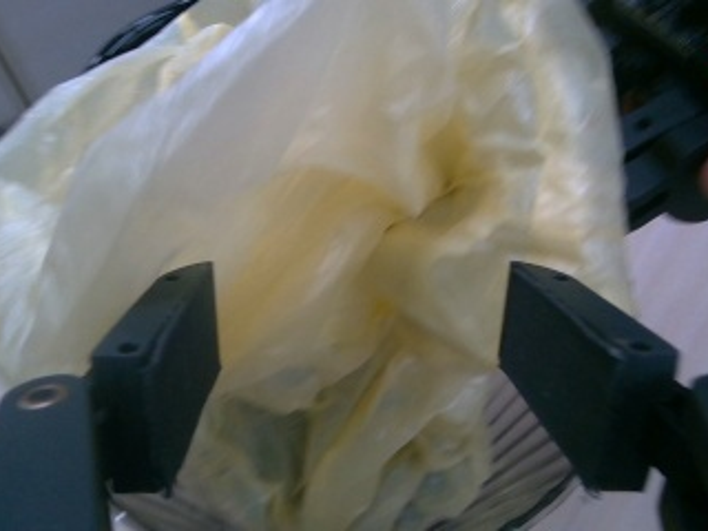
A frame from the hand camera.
**Question:** Who's closer to the camera, pixel (178, 363) or pixel (78, 423)? Answer in a sentence.
**Answer:** Pretty sure it's pixel (78, 423).

**Question:** Judge whether pixel (186, 129) lies more than 21 cm away from the camera. Yes or no?
**Answer:** No.

**Question:** What's the 3D distance pixel (602, 432) to pixel (186, 129)? Answer in a sentence.
**Answer:** I get 10.2 cm.

**Question:** Say how far pixel (78, 423) is from pixel (9, 82). Tell me briefly.
**Answer:** Around 155.3 cm, point to point.

**Question:** In this picture, how far from the camera is pixel (602, 432)? Answer in a sentence.
**Answer:** It's about 7.6 cm away.

**Question:** Please report the distance between the lens and pixel (9, 82). Tell me briefly.
**Answer:** 121.8 cm, roughly.

**Question:** What's the distance from my viewpoint to pixel (556, 321)? Answer in a sentence.
**Answer:** Pixel (556, 321) sits about 8.8 cm away.

**Question:** dist pixel (556, 321) to pixel (359, 85)? Tell me briefly.
**Answer:** Around 7.2 cm.

